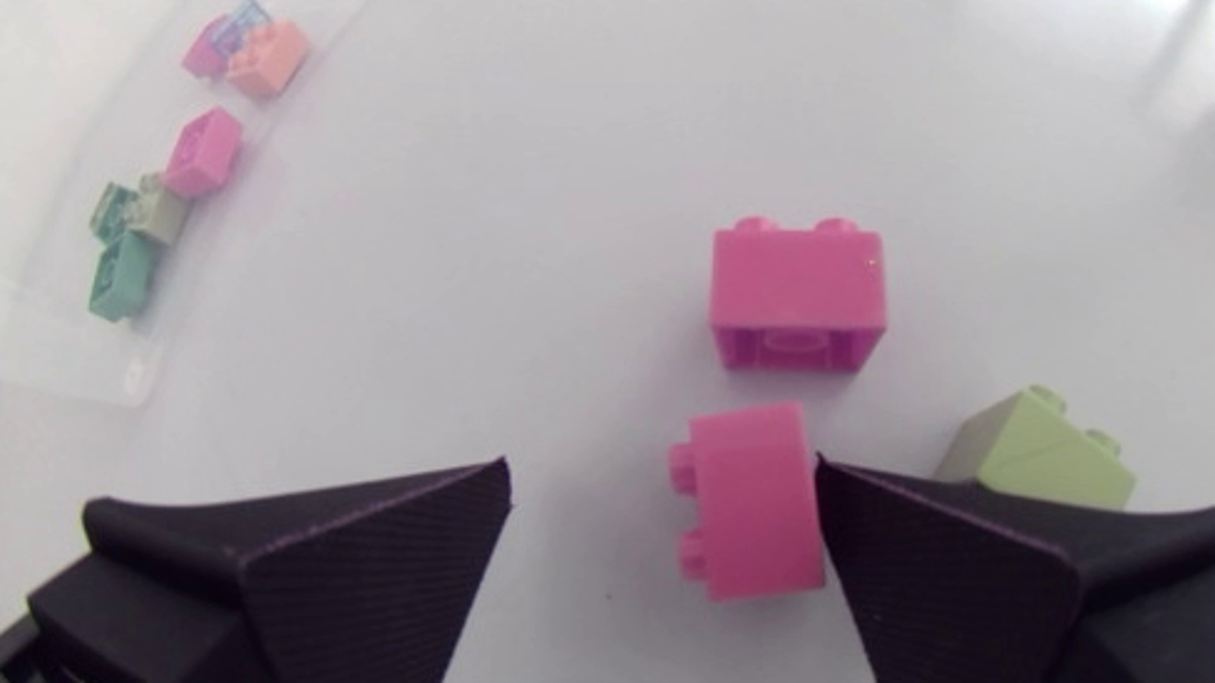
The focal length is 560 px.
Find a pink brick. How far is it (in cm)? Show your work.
Pixel: (741, 465)
Edges: (699, 509), (813, 494)
Span in the image = √((813 − 699)² + (509 − 494)²) = 115 px
Physical span ≈ 1.9 cm
Depth = focal length × physical span ÷ span in the image = 560 × 1.9 ÷ 115 = 9.3 cm
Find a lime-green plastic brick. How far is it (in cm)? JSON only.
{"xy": [1022, 453], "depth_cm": 8.0}
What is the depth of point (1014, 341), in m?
0.116
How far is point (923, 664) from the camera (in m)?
0.062
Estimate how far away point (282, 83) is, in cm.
20.0
